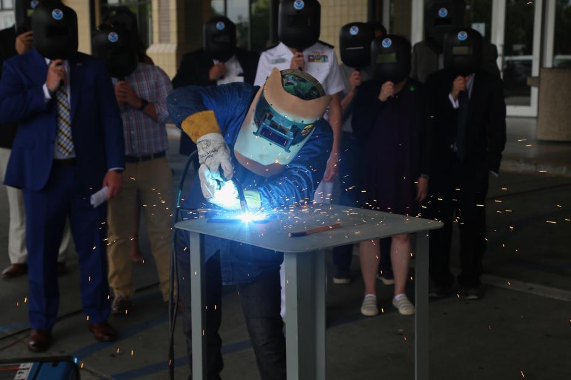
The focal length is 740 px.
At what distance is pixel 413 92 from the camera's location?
458cm

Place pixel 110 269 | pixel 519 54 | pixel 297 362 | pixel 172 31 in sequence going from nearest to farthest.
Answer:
pixel 297 362, pixel 110 269, pixel 519 54, pixel 172 31

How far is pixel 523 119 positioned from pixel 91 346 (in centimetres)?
1101

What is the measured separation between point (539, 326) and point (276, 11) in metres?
6.37

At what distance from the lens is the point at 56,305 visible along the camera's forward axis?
4.21m

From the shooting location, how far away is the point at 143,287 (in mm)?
5301

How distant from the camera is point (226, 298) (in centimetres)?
504

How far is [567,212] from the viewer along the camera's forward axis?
751 centimetres

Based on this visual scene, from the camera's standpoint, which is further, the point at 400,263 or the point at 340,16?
the point at 340,16

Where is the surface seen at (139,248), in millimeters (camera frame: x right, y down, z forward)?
(-1243, 499, 6301)

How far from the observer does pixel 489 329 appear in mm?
4367

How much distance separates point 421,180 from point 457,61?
2.66 ft

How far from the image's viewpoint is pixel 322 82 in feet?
15.2

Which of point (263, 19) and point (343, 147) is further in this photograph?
point (263, 19)

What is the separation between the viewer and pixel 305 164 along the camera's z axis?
297cm

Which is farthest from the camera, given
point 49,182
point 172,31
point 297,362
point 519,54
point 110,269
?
point 172,31

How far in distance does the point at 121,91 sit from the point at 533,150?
719cm

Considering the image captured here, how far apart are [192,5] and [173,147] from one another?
5249 mm

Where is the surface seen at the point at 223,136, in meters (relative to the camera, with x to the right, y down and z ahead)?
(-0.25, -0.21, 2.91)

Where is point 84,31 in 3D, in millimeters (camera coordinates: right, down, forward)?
(-5355, -4224, 19688)

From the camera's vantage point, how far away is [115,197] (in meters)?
4.77

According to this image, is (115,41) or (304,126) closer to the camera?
(304,126)

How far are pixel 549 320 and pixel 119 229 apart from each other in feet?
9.01
